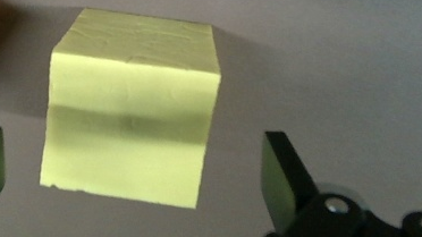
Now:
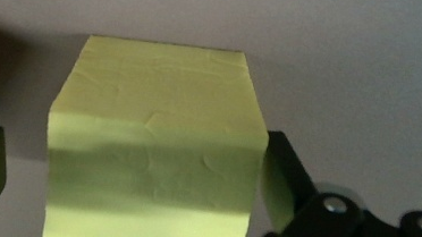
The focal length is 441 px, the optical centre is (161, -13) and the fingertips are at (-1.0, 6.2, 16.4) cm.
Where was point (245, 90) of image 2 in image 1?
[208, 47]
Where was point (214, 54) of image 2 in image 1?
[186, 25]
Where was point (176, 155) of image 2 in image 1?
[149, 87]
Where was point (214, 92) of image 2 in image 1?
[183, 47]
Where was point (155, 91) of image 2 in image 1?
[136, 44]
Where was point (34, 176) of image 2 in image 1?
[34, 131]
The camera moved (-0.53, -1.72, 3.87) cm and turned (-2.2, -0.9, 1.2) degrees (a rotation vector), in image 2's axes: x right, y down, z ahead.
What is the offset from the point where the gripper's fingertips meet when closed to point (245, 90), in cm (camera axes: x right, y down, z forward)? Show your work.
Same point in image 1: (208, 47)
Lens distortion: small
Corrected for the turn = (208, 47) rotated by (2.2, 0.9, -1.2) degrees = (216, 29)
Parallax in y = 29 - 90 = -61 px
Pixels from centre = 29 - (-13) = 42 px
Depth = (focal length × move down - pixels from centre × move ahead) / parallax = (441 × (-1.72) - 42 × 3.87) / (-61) = (-758.52 - 162.54) / (-61) = -921.06 / (-61) = 15.1 cm
Right of the camera = (x - centre x) × depth / focal length = (245 - 161) × 15.1 / 441 = 2.9 cm
Down from the camera = (y - centre y) × depth / focal length = (90 - (-13)) × 15.1 / 441 = 3.5 cm
Offset = (right, down, depth) - fingertips = (2.9, 3.5, 15.1) - (-1.0, 6.2, 16.4) = (3.9, -2.7, -1.3) cm
Would closing now pinch that exact spot? no
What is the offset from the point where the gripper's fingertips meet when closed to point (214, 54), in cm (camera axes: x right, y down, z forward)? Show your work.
Same point in image 1: (186, 25)
Lens distortion: small
Corrected for the turn = (186, 25) rotated by (2.2, 0.9, -1.2) degrees = (193, 7)
Parallax in y = 7 - 54 = -47 px
Pixels from centre = 7 - (-13) = 20 px
Depth = (focal length × move down - pixels from centre × move ahead) / parallax = (441 × (-1.72) - 20 × 3.87) / (-47) = (-758.52 - 77.4) / (-47) = -835.92 / (-47) = 17.8 cm
Right of the camera = (x - centre x) × depth / focal length = (214 - 161) × 17.8 / 441 = 2.1 cm
Down from the camera = (y - centre y) × depth / focal length = (54 - (-13)) × 17.8 / 441 = 2.7 cm
Offset = (right, down, depth) - fingertips = (2.1, 2.7, 17.8) - (-1.0, 6.2, 16.4) = (3.1, -3.5, 1.4) cm
Would closing now pinch that exact spot? no
